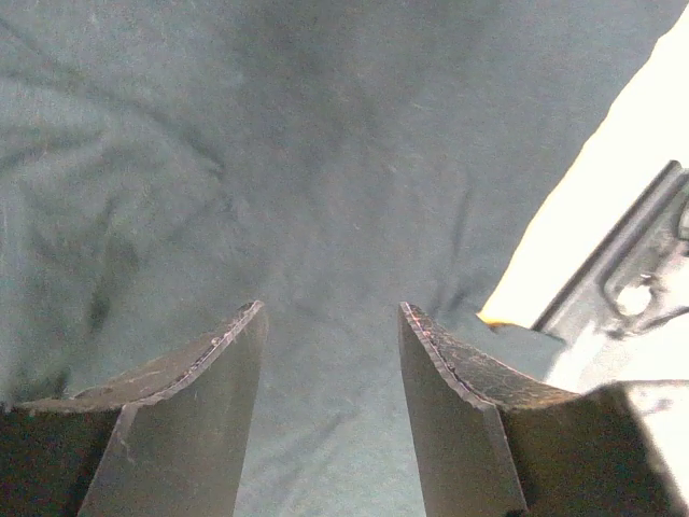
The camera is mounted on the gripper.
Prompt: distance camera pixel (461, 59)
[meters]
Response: 0.212 m.

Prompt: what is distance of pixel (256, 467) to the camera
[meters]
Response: 0.244 m.

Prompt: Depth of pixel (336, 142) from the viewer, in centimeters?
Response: 20.0 cm.

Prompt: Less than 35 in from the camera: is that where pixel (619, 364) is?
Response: Yes.

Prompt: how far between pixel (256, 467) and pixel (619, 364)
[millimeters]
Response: 320 mm.

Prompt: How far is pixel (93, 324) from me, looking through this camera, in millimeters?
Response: 181 mm.

